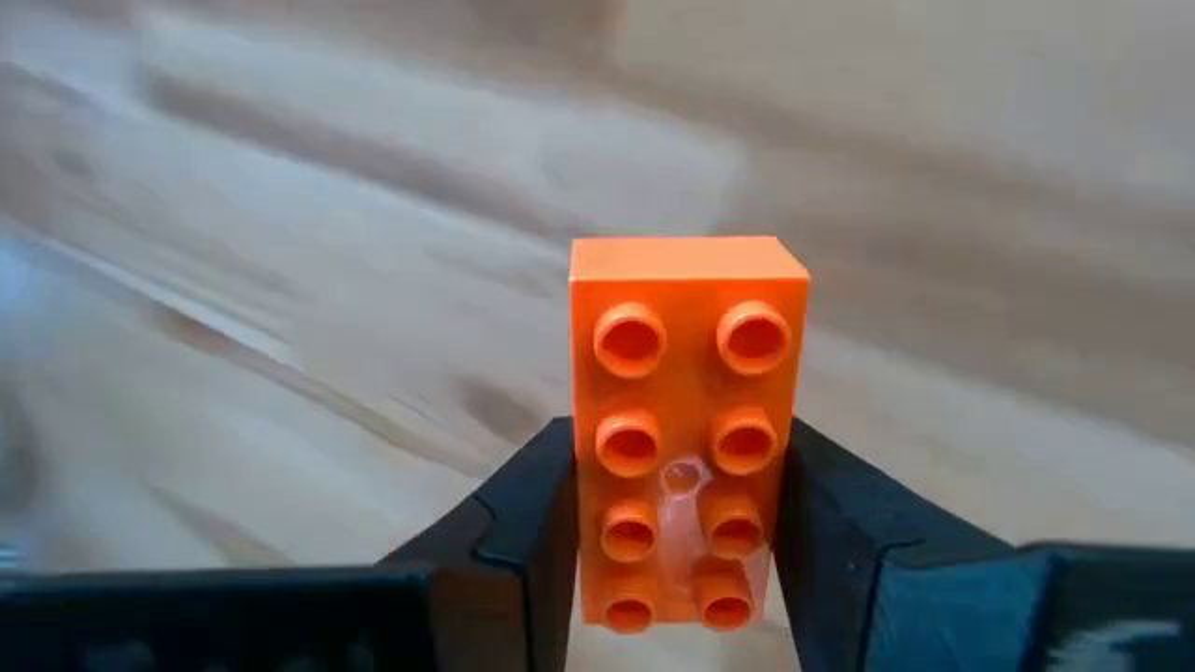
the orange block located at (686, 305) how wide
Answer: Looks like 3.0 cm.
